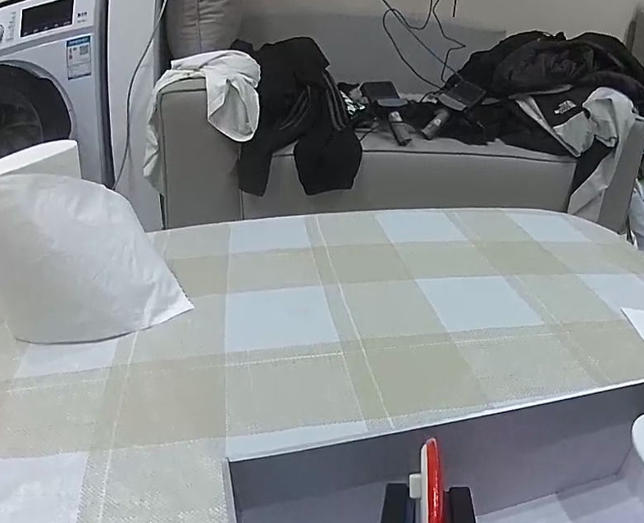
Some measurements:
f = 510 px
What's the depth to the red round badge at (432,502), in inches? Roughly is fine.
Approx. 4 in
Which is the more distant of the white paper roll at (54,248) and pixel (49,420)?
The white paper roll at (54,248)
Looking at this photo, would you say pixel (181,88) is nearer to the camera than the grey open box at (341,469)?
Nope
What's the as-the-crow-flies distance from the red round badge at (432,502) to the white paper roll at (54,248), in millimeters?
Approx. 291 mm
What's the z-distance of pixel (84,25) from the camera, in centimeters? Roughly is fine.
Approx. 108 cm
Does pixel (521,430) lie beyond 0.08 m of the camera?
Yep
